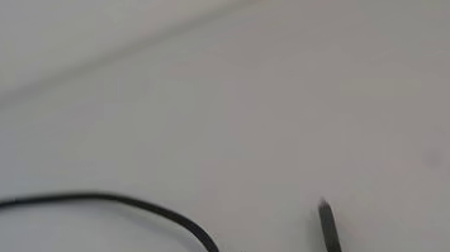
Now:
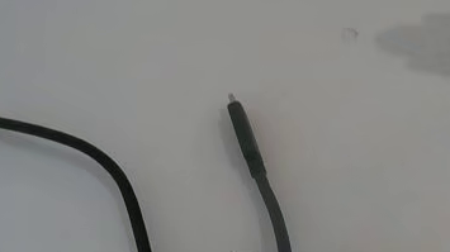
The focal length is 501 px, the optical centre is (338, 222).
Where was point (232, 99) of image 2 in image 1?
[323, 202]
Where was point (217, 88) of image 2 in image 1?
[311, 193]
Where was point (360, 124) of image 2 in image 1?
[436, 235]
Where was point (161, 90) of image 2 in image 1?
[263, 190]
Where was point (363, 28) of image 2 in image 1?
[445, 157]
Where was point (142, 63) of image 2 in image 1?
[251, 168]
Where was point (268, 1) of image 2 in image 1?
[363, 130]
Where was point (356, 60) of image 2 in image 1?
[437, 182]
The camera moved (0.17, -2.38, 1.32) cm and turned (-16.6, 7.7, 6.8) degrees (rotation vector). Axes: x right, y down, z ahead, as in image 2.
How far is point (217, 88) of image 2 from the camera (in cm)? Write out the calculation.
In image 1: (311, 193)
Lens distortion: small
Corrected for the turn = (311, 193) rotated by (16.6, -7.7, -6.8) degrees = (226, 47)
Disparity in y = 47 - 88 = -41 px
Pixels from centre = 47 - 222 = -175 px
Depth = (focal length · move down - pixels from centre · move ahead) / disparity = (501 · (-2.38) - (-175) · 1.32) / (-41) = (-1192.38 - (-231)) / (-41) = -961.38 / (-41) = 23.4 cm
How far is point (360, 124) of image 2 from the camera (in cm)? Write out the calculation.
In image 1: (436, 235)
Lens distortion: small
Corrected for the turn = (436, 235) rotated by (16.6, -7.7, -6.8) degrees = (362, 80)
Disparity in y = 80 - 124 = -44 px
Pixels from centre = 80 - 222 = -142 px
Depth = (focal length · move down - pixels from centre · move ahead) / disparity = (501 · (-2.38) - (-142) · 1.32) / (-44) = (-1192.38 - (-187.44)) / (-44) = -1004.94 / (-44) = 22.8 cm
